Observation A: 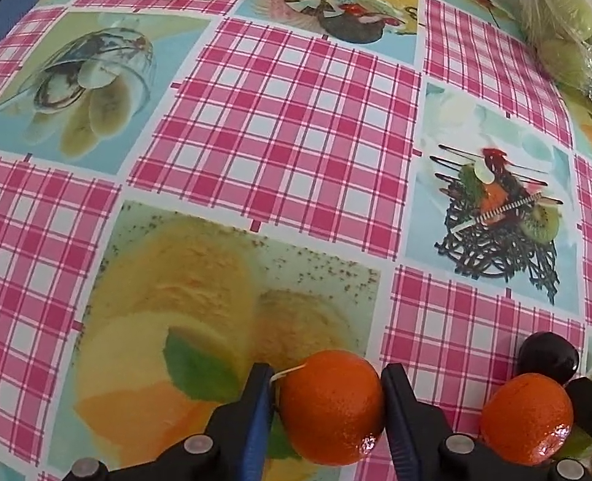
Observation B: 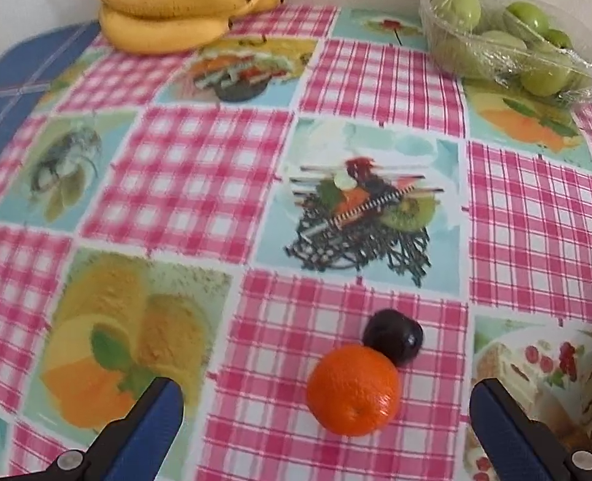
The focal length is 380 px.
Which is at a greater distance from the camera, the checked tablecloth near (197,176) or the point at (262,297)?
The checked tablecloth near (197,176) is the more distant one.

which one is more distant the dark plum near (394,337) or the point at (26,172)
It's the point at (26,172).

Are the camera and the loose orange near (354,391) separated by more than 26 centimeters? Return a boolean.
False

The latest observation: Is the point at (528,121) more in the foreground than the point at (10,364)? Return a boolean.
False

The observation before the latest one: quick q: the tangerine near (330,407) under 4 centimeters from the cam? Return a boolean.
False

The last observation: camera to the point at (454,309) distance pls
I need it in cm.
Looks like 19 centimeters.

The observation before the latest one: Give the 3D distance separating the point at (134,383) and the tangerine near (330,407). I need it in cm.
Estimated: 8 centimeters.

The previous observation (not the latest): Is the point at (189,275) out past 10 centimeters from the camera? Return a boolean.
True

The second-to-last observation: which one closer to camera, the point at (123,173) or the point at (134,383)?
The point at (134,383) sits closer.

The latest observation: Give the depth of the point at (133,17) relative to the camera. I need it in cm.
The depth is 32 centimeters.

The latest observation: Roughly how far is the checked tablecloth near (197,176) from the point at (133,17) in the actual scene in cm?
My estimate is 24 centimeters.

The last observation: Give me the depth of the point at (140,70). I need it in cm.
The camera is 32 centimeters from the point at (140,70).

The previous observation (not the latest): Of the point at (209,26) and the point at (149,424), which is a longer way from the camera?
The point at (209,26) is deeper.

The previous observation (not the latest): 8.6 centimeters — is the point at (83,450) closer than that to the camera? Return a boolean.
False

